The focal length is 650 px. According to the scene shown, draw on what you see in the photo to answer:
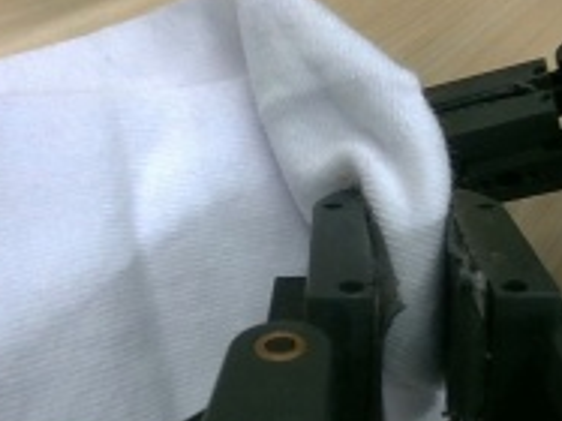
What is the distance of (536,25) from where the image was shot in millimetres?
239

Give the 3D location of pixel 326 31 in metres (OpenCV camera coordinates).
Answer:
(0.009, -0.033, 0.121)

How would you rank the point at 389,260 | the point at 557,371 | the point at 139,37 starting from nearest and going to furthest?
the point at 557,371 → the point at 389,260 → the point at 139,37

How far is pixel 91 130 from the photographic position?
0.406 ft

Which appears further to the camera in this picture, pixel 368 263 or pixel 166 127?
pixel 166 127

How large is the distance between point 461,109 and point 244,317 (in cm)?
6.5

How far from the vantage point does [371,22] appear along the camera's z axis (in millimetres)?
198

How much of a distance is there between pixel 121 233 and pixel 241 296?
24mm

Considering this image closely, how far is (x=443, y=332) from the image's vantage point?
93 millimetres

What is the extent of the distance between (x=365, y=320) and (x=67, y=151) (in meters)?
0.067

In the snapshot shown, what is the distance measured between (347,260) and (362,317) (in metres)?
0.010

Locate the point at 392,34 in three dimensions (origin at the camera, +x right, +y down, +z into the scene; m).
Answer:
(0.035, -0.055, 0.200)

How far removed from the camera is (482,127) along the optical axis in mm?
132

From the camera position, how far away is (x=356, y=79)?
11.3 centimetres

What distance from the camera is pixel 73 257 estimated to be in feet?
0.344

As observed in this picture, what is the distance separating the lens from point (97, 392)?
10.1 cm

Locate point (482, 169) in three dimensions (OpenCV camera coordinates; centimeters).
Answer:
(4.3, -0.9, 13.6)

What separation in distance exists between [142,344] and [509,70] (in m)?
0.098

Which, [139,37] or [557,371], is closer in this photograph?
[557,371]

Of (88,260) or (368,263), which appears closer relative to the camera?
(368,263)

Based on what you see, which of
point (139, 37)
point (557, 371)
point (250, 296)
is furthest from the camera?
point (139, 37)

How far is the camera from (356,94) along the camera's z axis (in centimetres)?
11.2
